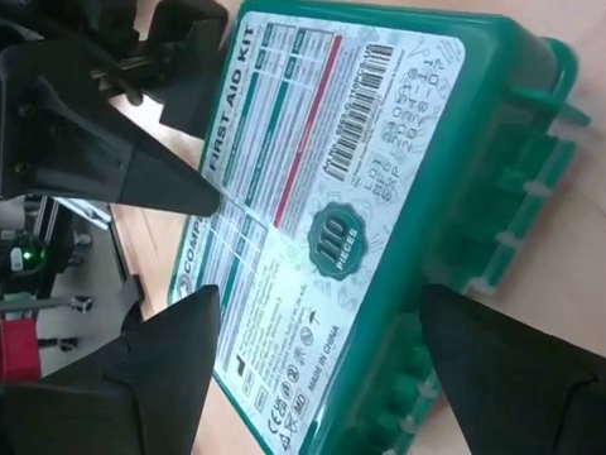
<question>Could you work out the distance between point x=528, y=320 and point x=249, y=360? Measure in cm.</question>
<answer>Around 9.0 centimeters, point to point.</answer>
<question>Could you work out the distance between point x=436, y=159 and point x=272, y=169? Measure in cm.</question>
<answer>Around 5.7 centimeters, point to point.</answer>
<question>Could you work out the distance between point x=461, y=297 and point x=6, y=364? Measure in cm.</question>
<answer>Around 301.1 centimeters, point to point.</answer>
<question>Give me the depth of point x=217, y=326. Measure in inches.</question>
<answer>Around 4.0 inches.</answer>
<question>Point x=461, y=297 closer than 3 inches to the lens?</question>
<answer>No</answer>
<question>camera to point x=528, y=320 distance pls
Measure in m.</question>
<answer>Around 0.126 meters.</answer>
